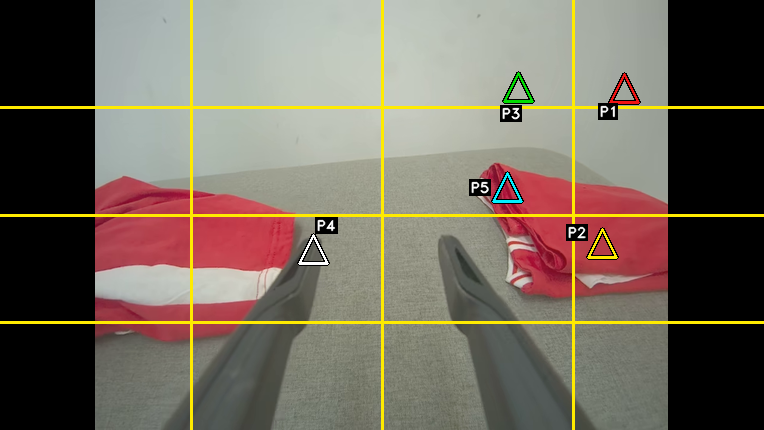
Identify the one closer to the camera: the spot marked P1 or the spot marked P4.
the spot marked P4
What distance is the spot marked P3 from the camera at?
23.9 inches
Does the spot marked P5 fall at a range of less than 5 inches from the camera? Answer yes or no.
no
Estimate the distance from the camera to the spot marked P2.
9.1 inches
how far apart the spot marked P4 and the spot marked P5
9.5 inches
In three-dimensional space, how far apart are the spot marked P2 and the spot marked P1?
22.6 inches
